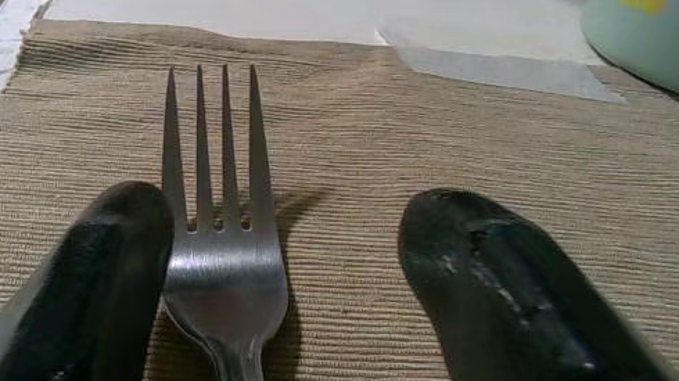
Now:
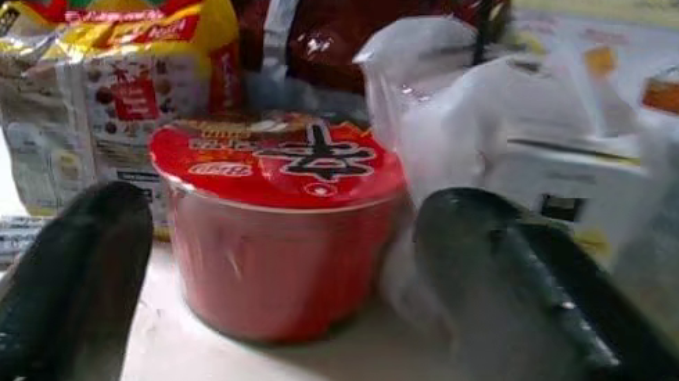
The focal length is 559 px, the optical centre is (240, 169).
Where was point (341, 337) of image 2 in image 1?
out of view
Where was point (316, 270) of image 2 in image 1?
out of view
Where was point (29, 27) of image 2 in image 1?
out of view
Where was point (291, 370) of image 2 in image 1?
out of view
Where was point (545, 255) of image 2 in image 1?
on the gripper
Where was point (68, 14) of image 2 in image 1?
out of view
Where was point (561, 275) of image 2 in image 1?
on the gripper
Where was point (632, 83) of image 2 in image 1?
out of view
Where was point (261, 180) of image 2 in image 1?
out of view
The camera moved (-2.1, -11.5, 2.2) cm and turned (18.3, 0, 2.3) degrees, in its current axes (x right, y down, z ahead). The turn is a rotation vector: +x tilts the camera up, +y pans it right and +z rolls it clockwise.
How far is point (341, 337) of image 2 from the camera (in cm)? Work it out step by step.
In image 1: out of view, so can't triangulate
Depth by eye ~ 28.1 cm
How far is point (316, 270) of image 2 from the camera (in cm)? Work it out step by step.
In image 1: out of view, so can't triangulate
Depth by eye ~ 25.2 cm
